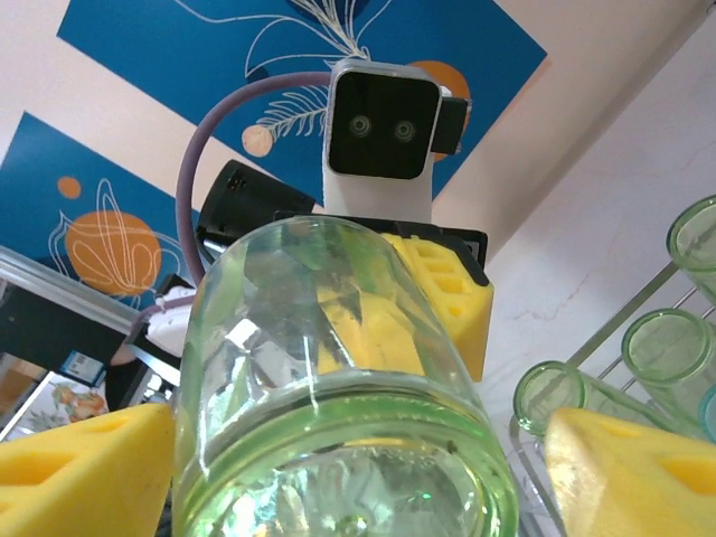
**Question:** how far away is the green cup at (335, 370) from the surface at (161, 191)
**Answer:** ~74 cm.

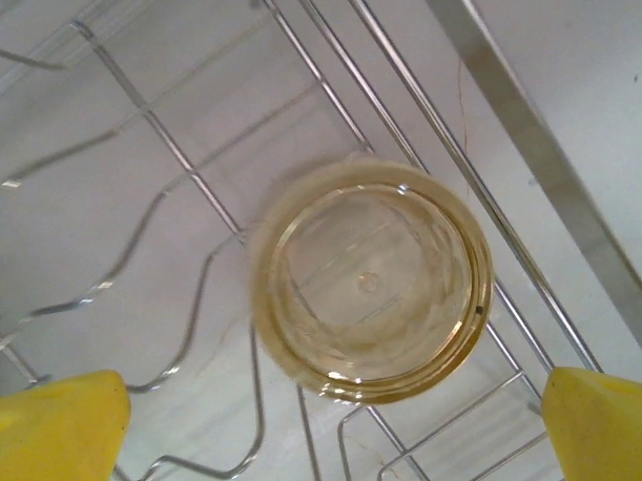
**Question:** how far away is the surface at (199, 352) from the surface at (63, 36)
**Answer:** ~15 cm.

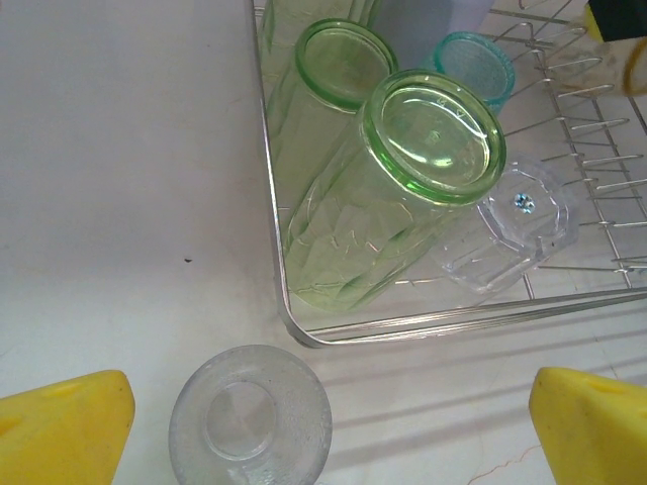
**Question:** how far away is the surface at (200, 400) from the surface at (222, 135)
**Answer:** ~21 cm.

